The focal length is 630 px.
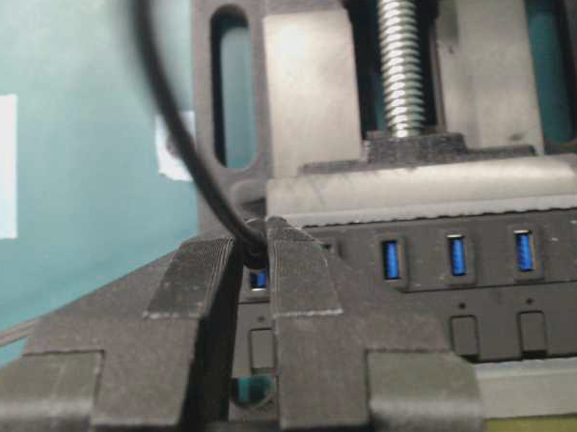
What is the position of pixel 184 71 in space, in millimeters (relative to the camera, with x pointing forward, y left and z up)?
(271, 45, 62)

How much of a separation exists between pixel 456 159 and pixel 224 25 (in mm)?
124

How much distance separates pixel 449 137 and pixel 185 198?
111 millimetres

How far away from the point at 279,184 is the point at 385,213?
0.117 feet

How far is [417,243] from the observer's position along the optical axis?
0.655ft

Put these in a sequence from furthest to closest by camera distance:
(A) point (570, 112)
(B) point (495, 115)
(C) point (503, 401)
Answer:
(A) point (570, 112), (B) point (495, 115), (C) point (503, 401)

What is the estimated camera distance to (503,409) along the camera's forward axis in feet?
0.627

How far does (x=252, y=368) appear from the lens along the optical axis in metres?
0.195

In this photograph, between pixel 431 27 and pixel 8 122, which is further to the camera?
pixel 8 122

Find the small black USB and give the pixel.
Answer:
[255, 246]

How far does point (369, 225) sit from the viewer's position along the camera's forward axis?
0.661 feet

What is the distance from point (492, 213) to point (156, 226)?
0.134 metres

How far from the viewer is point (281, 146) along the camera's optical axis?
0.232m

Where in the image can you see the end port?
(258, 279)

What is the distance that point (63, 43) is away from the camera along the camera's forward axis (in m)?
0.276

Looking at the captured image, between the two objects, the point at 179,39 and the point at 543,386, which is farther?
the point at 179,39

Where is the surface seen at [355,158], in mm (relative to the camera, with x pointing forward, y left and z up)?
(232, -25, 21)

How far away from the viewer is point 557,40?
0.877ft

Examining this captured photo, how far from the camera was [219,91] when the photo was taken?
0.878 ft
